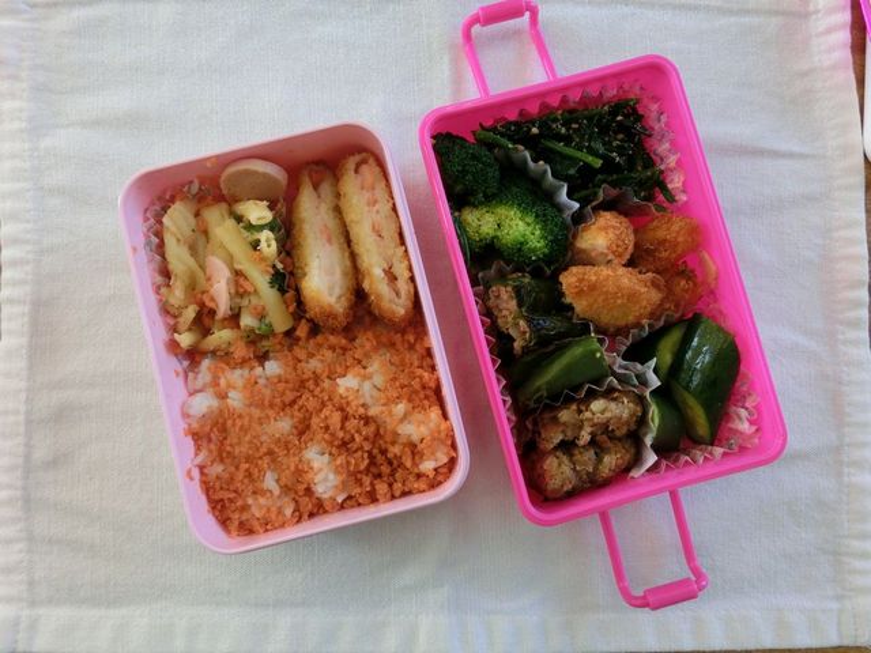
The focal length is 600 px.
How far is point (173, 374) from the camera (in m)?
0.26
